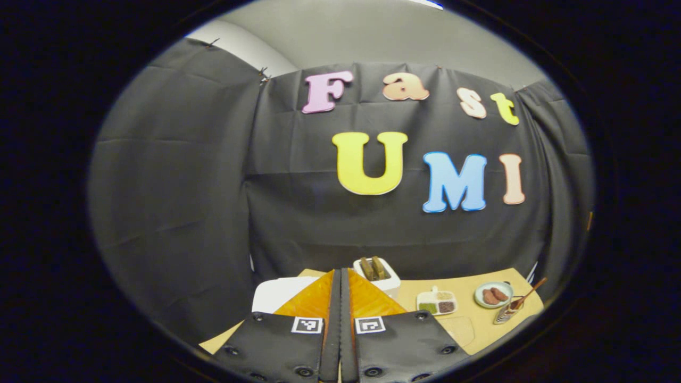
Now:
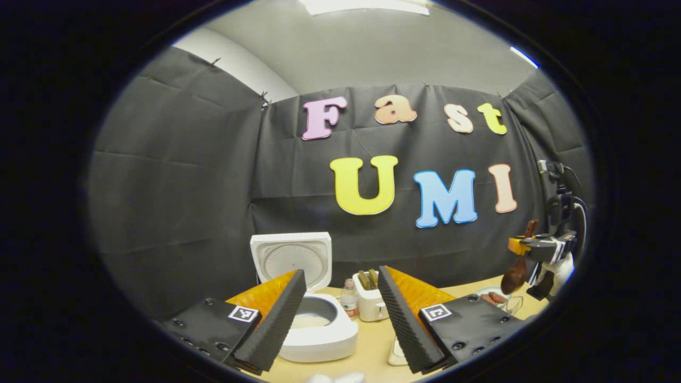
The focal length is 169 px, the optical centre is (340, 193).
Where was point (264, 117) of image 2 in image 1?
[262, 91]
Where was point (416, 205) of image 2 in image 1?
[424, 187]
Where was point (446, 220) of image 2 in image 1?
[454, 206]
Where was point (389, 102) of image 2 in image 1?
[399, 79]
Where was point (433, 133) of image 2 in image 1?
[445, 114]
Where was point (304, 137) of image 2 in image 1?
[305, 110]
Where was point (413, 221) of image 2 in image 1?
[419, 205]
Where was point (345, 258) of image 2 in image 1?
[344, 242]
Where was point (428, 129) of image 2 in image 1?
[439, 110]
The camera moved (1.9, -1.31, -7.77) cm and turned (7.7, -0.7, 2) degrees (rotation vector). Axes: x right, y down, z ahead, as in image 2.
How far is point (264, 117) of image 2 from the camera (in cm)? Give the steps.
In image 1: (262, 91)
Lens distortion: too large to triangulate
Depth by eye ≈ 112.6 cm
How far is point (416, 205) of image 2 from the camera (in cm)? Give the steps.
In image 1: (424, 187)
Lens distortion: too large to triangulate
Depth by eye ≈ 83.9 cm
